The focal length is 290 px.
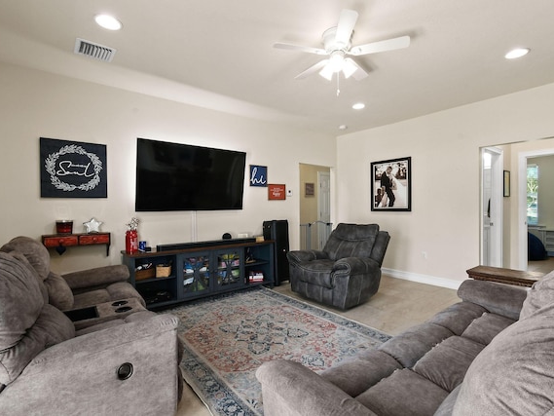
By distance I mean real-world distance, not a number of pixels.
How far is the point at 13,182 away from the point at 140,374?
104 inches

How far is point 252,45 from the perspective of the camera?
258 centimetres

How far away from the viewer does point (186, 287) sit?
3.65 meters

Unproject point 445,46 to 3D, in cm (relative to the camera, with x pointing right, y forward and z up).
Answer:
(149, 259, 143)

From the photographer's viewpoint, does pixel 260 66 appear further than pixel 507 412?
Yes

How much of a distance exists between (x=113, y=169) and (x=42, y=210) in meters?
0.82

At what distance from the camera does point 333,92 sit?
3.65 metres

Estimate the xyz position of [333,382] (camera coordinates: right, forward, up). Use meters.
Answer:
(0.25, 1.27, -0.76)

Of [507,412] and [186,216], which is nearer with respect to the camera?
[507,412]

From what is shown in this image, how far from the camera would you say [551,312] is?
2.69 feet

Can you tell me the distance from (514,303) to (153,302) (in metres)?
3.42

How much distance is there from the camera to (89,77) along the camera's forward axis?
3233mm

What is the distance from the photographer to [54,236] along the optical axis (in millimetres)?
2995

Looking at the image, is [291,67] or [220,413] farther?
[291,67]

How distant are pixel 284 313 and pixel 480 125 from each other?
367cm

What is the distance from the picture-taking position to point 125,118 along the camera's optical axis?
3568mm

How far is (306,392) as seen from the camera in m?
0.99

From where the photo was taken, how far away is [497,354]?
0.68 metres

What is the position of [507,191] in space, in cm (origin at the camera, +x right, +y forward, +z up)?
(388, 491, 28)

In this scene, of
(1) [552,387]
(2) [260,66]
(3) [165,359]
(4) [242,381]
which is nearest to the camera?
(1) [552,387]

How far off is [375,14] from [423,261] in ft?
12.5

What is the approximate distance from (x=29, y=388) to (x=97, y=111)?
9.86 feet

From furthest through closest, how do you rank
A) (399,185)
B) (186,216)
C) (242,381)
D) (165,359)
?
1. (399,185)
2. (186,216)
3. (242,381)
4. (165,359)
